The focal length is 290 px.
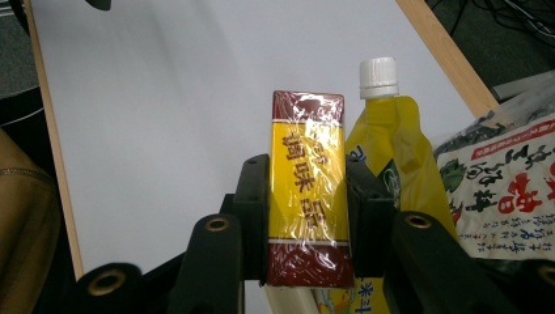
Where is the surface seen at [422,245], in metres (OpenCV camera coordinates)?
(0.032, 0.019, 0.062)

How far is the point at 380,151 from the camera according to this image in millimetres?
158

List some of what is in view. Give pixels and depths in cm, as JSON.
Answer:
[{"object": "yellow-and-maroon box", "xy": [305, 190], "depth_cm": 9.0}, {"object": "bag", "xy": [508, 190], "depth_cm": 17.9}, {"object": "pouch", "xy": [392, 151], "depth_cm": 15.1}]

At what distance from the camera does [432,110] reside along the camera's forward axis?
0.392m

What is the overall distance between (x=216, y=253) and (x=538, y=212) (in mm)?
184

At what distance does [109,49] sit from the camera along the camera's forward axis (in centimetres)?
36.1

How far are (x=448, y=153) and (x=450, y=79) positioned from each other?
0.768 ft

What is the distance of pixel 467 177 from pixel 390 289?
0.186m

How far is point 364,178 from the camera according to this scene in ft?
0.287

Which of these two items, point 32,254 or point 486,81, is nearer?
point 32,254

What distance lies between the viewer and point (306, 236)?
3.37 inches

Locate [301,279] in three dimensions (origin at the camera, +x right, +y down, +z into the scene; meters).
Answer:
(0.007, 0.035, 0.082)

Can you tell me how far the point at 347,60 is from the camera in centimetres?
40.2

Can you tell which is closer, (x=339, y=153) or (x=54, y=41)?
(x=339, y=153)

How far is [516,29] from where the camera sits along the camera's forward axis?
1.489 metres

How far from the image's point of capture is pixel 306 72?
0.387 m

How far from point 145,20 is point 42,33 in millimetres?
125

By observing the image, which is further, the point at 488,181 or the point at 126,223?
the point at 126,223
